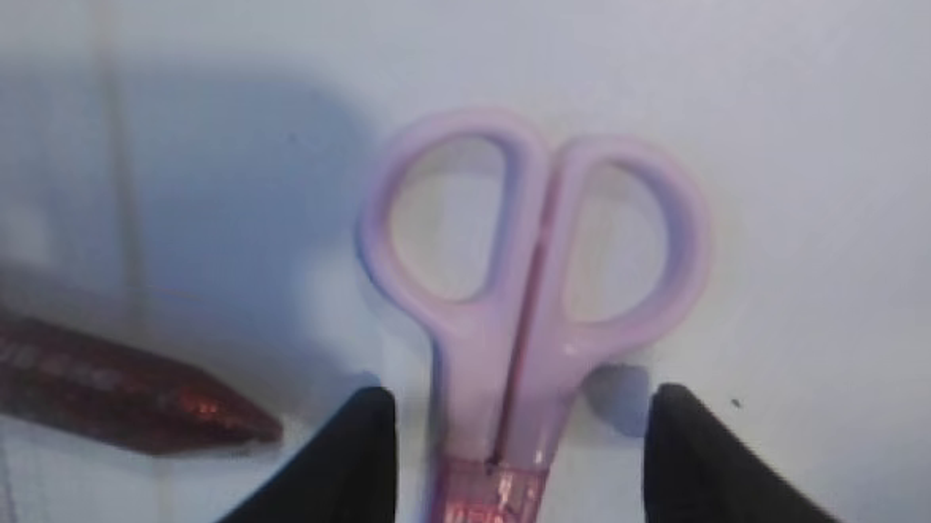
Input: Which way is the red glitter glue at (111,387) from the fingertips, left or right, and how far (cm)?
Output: left: 5.8
